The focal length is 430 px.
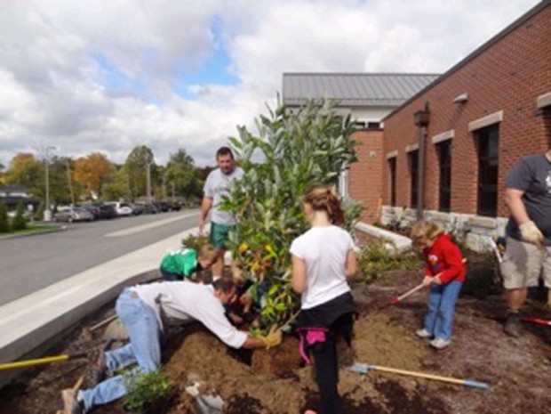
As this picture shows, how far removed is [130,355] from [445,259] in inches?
112

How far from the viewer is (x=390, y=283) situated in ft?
21.7

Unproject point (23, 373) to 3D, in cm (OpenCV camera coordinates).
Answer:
(-209, 138, 358)

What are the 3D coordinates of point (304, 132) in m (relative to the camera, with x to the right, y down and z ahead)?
(0.25, -0.65, 3.76)

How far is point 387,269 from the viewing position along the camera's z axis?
7473mm

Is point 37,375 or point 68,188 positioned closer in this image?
point 37,375

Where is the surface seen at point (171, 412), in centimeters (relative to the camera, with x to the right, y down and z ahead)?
(-70, 137, 288)

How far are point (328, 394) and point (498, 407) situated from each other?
124cm

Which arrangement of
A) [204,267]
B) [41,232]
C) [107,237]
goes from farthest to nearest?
[41,232], [107,237], [204,267]

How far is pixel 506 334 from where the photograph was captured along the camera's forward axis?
4215 mm

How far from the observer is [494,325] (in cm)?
448

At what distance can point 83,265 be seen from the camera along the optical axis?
36.8 feet

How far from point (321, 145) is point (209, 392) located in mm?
2187

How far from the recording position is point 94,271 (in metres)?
7.88

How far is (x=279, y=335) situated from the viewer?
3545 millimetres

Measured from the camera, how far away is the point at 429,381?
3.27 meters

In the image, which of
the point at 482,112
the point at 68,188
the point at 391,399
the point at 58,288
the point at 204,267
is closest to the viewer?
the point at 391,399

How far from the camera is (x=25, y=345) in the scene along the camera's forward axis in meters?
3.82

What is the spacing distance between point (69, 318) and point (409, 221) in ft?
36.9

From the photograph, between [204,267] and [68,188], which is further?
[68,188]

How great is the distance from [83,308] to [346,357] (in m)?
3.15

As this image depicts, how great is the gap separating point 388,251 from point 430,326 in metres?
4.03

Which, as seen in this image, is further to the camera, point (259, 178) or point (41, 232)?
point (41, 232)
